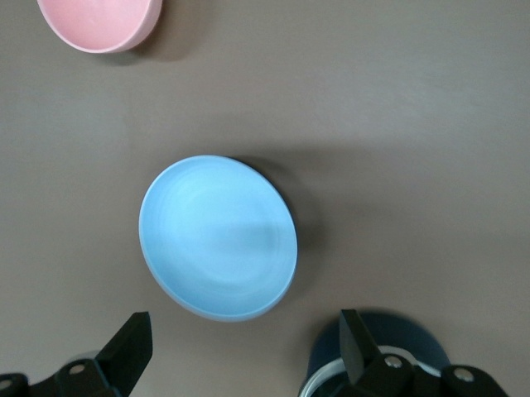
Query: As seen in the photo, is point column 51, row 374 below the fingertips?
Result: yes
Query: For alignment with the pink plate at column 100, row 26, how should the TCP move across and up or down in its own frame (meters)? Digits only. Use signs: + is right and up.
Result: (-0.176, +0.232)
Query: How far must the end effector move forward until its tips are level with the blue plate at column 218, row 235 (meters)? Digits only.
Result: 0.233
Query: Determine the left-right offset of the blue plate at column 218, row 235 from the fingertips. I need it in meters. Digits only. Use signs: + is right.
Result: -0.047
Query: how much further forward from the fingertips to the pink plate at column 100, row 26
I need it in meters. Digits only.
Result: 0.226
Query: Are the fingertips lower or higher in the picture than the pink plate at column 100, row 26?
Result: lower
